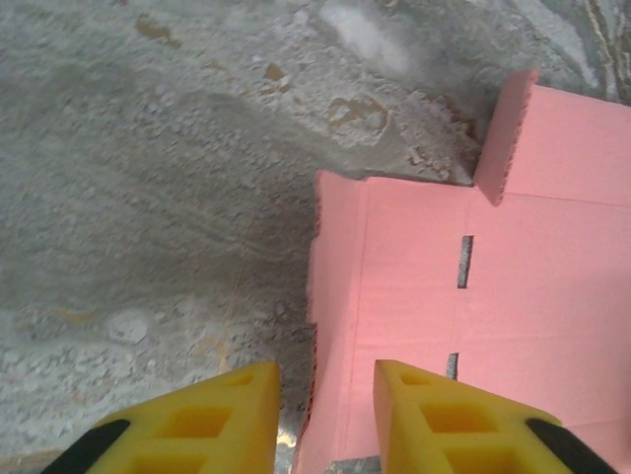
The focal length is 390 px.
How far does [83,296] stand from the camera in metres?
0.11

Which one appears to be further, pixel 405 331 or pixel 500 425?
pixel 405 331

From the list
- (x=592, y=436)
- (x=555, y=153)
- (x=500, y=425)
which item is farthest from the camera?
(x=592, y=436)

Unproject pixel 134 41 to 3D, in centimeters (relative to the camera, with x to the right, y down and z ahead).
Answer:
(-5.0, -5.3, 10.4)

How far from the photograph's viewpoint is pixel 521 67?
144 millimetres

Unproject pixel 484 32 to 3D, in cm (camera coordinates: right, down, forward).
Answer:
(5.9, -7.3, 13.7)

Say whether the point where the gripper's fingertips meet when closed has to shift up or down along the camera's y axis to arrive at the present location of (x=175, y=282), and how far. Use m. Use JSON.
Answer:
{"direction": "up", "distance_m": 0.022}

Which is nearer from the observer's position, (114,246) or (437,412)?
(437,412)

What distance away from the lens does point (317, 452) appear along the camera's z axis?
13.4cm

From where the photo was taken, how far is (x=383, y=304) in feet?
0.44

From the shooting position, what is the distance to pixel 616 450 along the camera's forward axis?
185 mm

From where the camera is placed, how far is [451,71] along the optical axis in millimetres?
135

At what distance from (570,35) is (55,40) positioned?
17.5 centimetres

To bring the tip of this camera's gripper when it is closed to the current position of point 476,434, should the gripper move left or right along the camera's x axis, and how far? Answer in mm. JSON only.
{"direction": "right", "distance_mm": 23}

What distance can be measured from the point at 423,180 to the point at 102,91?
0.335 ft

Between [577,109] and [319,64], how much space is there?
104 millimetres

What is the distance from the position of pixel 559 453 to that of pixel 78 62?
13.2 centimetres

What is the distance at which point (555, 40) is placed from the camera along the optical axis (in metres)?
0.15

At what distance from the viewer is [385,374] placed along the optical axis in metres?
0.08

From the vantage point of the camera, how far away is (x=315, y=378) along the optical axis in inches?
5.15

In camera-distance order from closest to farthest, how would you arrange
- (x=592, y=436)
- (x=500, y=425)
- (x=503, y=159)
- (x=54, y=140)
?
(x=500, y=425), (x=54, y=140), (x=503, y=159), (x=592, y=436)

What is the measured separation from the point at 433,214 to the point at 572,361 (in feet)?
0.32

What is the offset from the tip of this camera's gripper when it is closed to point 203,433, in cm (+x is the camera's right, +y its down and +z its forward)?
(-2.3, 0.2, -2.1)

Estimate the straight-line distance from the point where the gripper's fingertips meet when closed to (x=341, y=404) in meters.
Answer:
0.05

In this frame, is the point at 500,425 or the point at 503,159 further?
the point at 503,159

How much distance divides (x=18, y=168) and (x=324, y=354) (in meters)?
0.10

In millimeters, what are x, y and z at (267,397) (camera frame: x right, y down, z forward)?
(-11, 32, 77)
